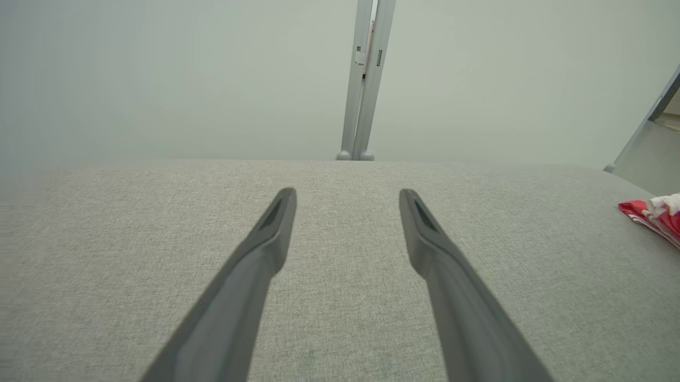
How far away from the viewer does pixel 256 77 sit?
1.913 ft

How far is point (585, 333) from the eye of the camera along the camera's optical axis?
19.6 cm

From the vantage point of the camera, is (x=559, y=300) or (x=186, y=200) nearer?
(x=559, y=300)

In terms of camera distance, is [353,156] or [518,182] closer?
[518,182]

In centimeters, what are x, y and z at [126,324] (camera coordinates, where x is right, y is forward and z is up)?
(-14.4, 16.7, -9.6)

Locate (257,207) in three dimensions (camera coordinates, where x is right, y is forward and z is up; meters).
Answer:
(-0.088, 0.278, -0.027)

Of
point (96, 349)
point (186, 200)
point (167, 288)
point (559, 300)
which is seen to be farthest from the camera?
point (186, 200)

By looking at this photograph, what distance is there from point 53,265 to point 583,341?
42.6cm

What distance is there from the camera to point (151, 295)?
185 mm

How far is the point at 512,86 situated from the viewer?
691mm

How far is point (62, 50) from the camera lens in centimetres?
49.1

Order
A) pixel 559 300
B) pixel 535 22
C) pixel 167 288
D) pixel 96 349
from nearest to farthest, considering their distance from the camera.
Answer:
pixel 96 349 < pixel 167 288 < pixel 559 300 < pixel 535 22

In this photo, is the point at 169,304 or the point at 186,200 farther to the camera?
the point at 186,200

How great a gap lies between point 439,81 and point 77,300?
0.735 meters

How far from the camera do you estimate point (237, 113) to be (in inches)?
24.45

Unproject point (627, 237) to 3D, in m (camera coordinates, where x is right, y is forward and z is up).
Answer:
(0.365, 0.309, -0.071)

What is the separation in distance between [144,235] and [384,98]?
580 mm

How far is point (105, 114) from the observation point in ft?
1.888

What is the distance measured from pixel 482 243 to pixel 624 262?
6.65 inches

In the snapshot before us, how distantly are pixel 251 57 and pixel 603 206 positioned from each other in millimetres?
690

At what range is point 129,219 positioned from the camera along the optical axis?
24.5cm

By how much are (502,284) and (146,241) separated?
0.318m

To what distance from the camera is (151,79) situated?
552mm
